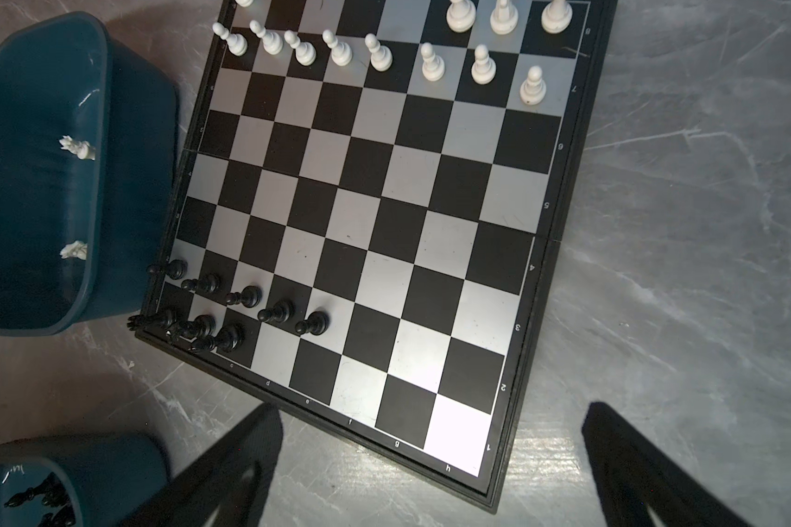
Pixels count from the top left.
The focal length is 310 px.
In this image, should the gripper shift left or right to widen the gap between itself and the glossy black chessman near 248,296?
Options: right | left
right
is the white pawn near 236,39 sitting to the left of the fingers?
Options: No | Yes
Yes
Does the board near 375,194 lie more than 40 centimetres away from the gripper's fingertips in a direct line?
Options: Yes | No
No
